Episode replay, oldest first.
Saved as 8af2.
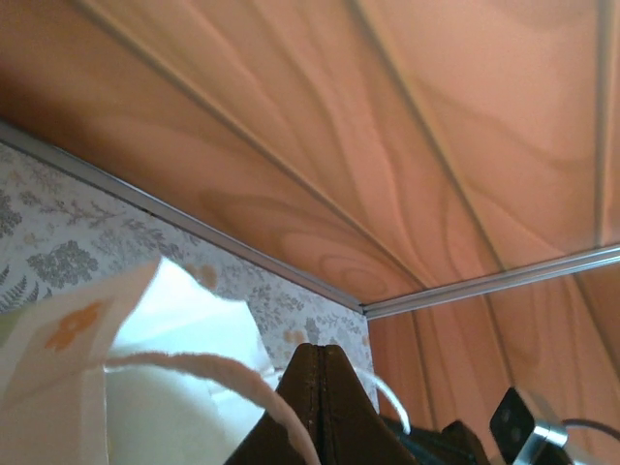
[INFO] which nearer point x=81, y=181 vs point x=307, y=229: point x=81, y=181
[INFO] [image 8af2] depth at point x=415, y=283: 102 cm
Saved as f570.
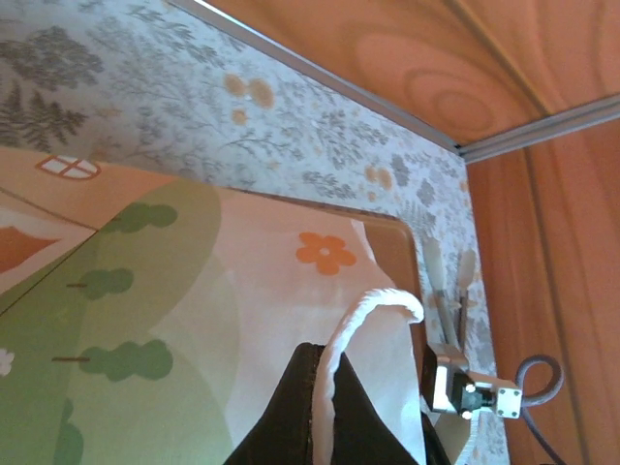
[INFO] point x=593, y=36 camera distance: 57 cm
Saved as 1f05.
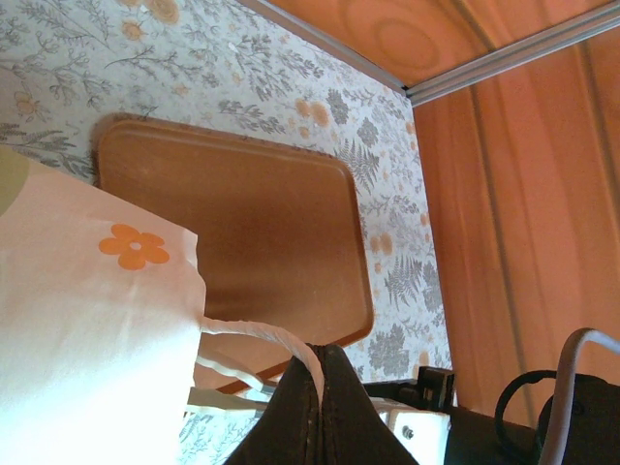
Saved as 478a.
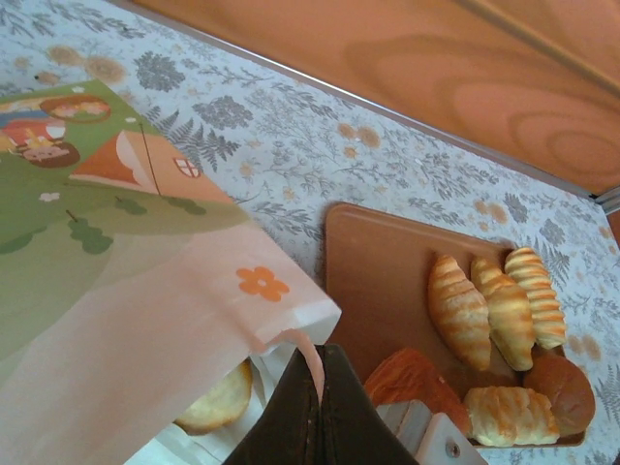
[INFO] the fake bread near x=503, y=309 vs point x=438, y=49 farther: point x=438, y=49
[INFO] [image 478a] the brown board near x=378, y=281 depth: 46 cm
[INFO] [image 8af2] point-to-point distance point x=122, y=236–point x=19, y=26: 25 cm
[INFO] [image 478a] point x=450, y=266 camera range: 48 cm
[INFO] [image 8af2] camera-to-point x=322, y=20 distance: 36 cm
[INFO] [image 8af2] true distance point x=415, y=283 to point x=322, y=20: 79 cm
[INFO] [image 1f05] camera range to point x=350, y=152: 63 cm
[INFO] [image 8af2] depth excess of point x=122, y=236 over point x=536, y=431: 26 cm
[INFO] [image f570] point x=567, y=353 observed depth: 76 cm
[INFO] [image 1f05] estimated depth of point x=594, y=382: 18 cm
